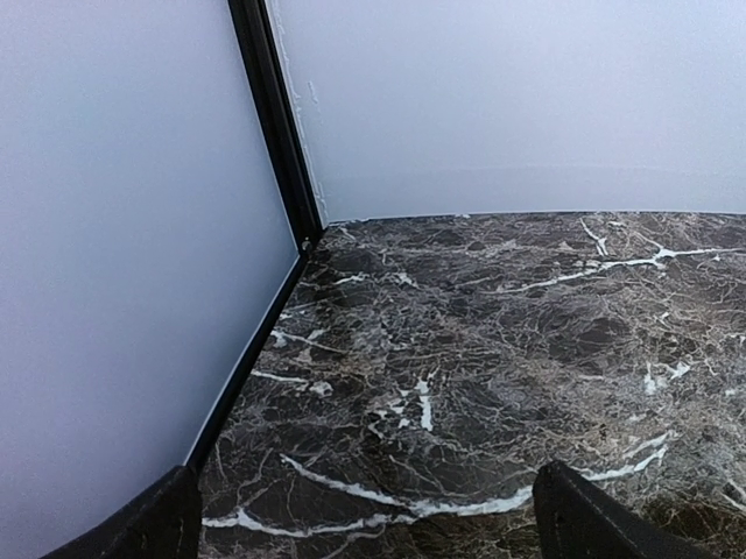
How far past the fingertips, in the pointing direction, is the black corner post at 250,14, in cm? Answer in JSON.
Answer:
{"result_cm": 36.7}
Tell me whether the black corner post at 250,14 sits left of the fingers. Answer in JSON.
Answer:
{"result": true}
